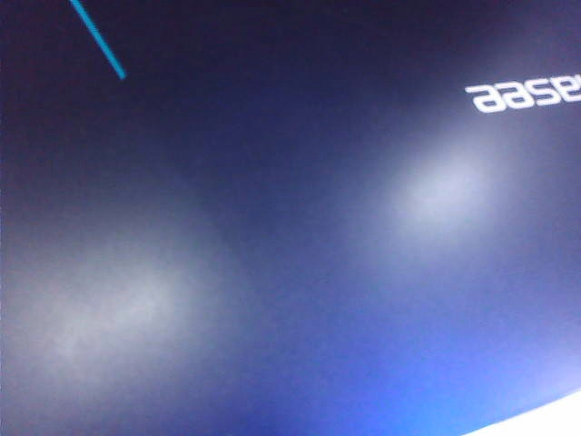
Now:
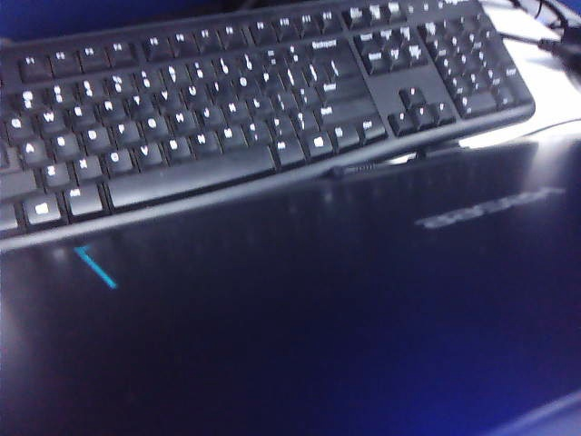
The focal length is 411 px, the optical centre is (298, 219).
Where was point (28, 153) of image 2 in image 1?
out of view
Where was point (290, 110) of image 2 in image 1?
out of view
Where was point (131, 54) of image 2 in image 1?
out of view
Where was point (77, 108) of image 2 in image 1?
out of view
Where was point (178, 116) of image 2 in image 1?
out of view
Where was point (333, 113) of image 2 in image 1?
out of view
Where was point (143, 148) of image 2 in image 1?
out of view
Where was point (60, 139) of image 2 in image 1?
out of view
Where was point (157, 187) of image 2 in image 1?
out of view
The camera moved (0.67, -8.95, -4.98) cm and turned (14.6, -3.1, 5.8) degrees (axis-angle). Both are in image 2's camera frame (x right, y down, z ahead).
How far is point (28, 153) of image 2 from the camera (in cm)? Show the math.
Match in image 1: out of view, so can't triangulate
Depth by eye ≈ 26.8 cm
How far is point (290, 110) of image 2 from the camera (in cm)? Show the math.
Match in image 1: out of view, so can't triangulate
Depth by eye ≈ 31.4 cm
